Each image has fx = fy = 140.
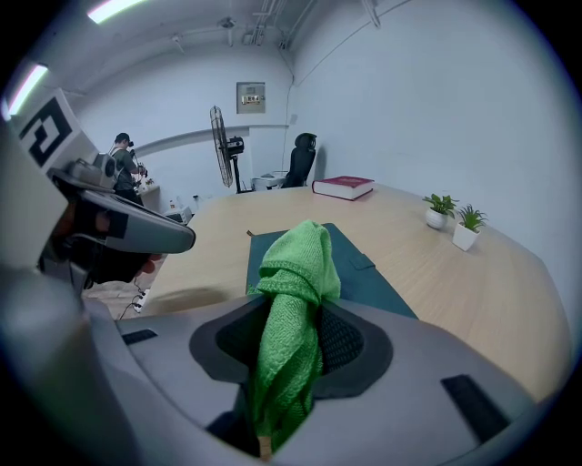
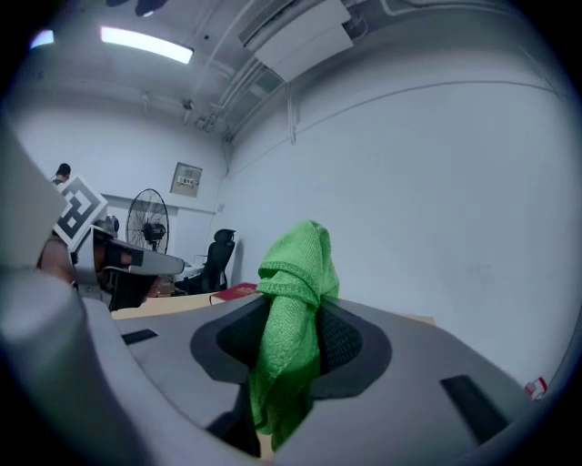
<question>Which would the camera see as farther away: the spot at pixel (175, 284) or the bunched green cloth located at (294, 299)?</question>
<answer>The spot at pixel (175, 284).</answer>
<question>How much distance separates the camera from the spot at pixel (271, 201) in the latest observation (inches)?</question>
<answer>Roughly 53.3 inches.</answer>
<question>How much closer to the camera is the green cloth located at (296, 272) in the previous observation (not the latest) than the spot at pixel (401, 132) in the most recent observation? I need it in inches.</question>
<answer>20.4 inches.</answer>
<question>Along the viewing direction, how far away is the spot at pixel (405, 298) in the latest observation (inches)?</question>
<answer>Roughly 21.1 inches.</answer>
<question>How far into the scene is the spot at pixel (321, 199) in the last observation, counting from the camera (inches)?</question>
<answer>Roughly 37.8 inches.</answer>
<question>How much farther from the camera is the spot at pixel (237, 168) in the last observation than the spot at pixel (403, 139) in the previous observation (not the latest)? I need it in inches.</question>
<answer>56.3 inches.</answer>
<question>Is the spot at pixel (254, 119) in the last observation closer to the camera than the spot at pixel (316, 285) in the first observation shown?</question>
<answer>Nope.</answer>
